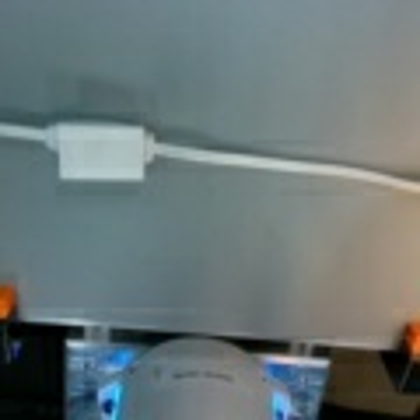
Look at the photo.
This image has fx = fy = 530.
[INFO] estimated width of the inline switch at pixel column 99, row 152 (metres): 0.030
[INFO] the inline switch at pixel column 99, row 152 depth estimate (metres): 0.282
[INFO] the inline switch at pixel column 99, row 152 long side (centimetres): 5.0
